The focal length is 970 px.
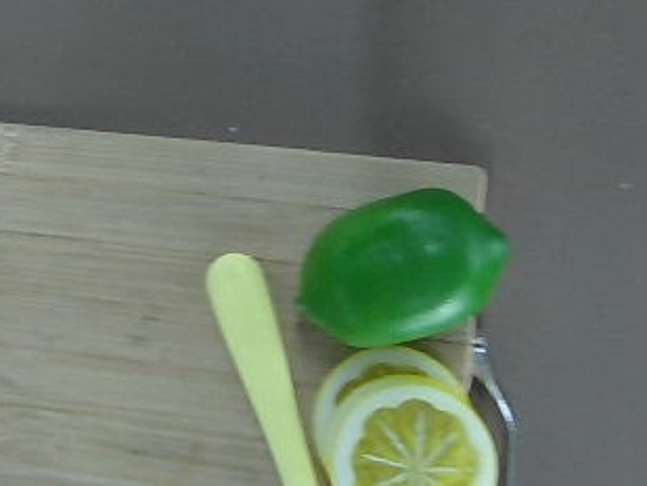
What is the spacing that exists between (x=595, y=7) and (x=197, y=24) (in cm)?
15.2

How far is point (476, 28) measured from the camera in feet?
1.190

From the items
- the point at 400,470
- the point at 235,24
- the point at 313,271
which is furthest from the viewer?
the point at 235,24

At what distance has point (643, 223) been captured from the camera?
1.193 feet

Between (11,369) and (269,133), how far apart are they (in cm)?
13.6

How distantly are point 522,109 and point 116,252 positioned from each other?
16.3cm

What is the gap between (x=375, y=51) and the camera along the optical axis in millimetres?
368

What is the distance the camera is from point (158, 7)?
0.375 m

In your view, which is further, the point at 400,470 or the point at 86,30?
the point at 86,30

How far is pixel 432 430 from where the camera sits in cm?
34.8

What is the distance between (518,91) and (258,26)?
10.3 cm

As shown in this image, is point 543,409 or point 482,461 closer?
point 482,461

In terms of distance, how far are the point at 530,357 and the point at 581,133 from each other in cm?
8.6

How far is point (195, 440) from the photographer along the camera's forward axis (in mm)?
374

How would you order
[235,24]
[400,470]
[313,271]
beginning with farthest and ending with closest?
[235,24] → [400,470] → [313,271]

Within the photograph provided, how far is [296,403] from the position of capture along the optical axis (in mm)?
361

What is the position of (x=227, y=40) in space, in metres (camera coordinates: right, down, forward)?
(-0.038, -0.079, 0.373)

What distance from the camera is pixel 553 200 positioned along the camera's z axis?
366 millimetres

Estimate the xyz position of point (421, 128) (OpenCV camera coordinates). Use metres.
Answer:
(0.038, -0.044, 0.369)

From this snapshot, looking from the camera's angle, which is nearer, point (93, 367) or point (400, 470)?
point (400, 470)

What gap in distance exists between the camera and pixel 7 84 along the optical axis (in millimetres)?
385

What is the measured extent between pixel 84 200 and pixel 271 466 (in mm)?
123

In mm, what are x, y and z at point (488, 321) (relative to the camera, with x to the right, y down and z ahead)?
(63, 29, 374)
